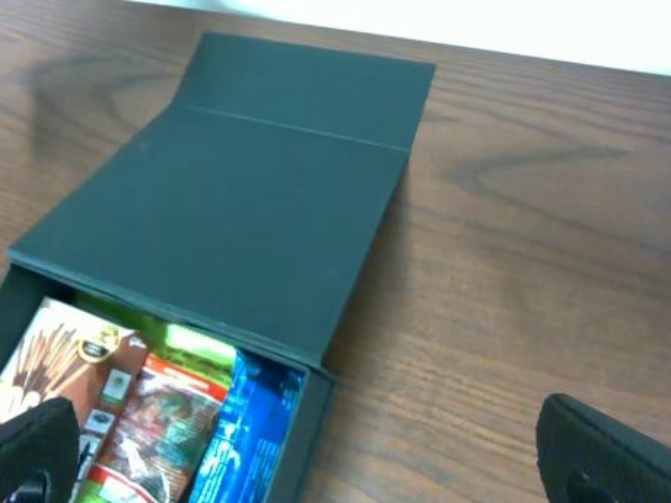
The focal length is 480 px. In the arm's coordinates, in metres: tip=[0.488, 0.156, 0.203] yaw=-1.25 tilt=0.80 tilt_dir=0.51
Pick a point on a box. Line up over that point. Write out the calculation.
Box: at (215, 231)
Where the gripper would land: (368, 433)
Error right in the image ≈ -0.084 m
Error up in the image ≈ 0.116 m
Image right, in the arm's axes = (cos(yaw), sin(yaw)) = (cos(-1.25), sin(-1.25)) = (0.315, -0.949)
Image up, in the arm's axes = (-sin(yaw), cos(yaw)) = (0.949, 0.315)
Move = error right × image right + error up × image up = -0.084 × (0.315, -0.949) + 0.116 × (0.949, 0.315) = (0.084, 0.116) m
New position = tip + move = (0.488, 0.156) + (0.084, 0.116) = (0.572, 0.272) m
Length of the move = √(0.084² + 0.116²) = 0.143 m
Lined up to begin with (within 0.02 m)? 0.143 ≥ 0.02, so no
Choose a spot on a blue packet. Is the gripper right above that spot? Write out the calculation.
Blue packet: at (238, 464)
Where the gripper would land: (368, 433)
Error right in the image ≈ -0.069 m
Error up in the image ≈ -0.016 m
Image right, in the arm's axes = (cos(yaw), sin(yaw)) = (cos(-1.25), sin(-1.25)) = (0.315, -0.949)
Image up, in the arm's axes = (-sin(yaw), cos(yaw)) = (0.949, 0.315)
Move = error right × image right + error up × image up = -0.069 × (0.315, -0.949) + (-0.016) × (0.949, 0.315) = (-0.037, 0.060) m
New position = tip + move = (0.488, 0.156) + (-0.037, 0.060) = (0.451, 0.216) m
Length of the move = √((-0.037)² + 0.060²) = 0.070 m
Lined up (within 0.02 m)? 0.070 ≥ 0.02, so no
